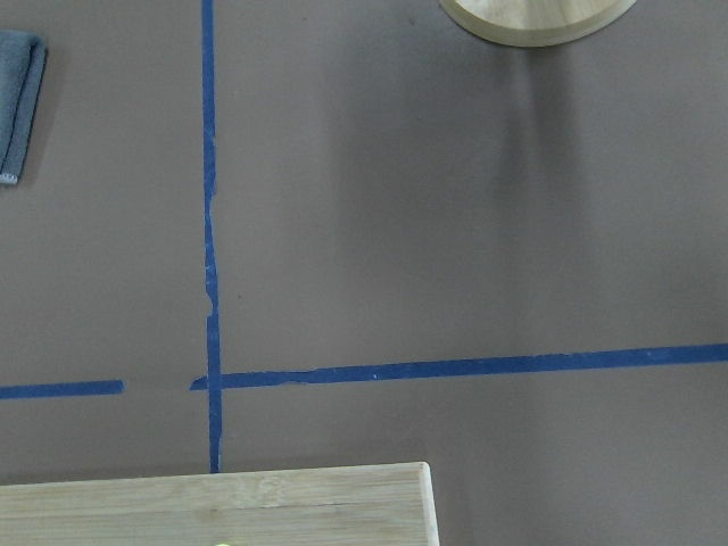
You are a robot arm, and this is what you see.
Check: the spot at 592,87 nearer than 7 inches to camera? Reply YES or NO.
NO
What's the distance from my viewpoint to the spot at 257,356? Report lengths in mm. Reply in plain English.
The spot at 257,356 lies at roughly 360 millimetres from the camera.
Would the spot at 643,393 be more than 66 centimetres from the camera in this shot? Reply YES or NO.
NO
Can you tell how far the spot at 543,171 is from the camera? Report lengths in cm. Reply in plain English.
The spot at 543,171 sits 33.2 centimetres from the camera.
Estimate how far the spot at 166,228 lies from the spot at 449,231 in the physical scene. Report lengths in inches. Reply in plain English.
Straight-line distance, the spot at 449,231 to the spot at 166,228: 8.2 inches.
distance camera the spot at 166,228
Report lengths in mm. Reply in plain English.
The depth of the spot at 166,228 is 389 millimetres.
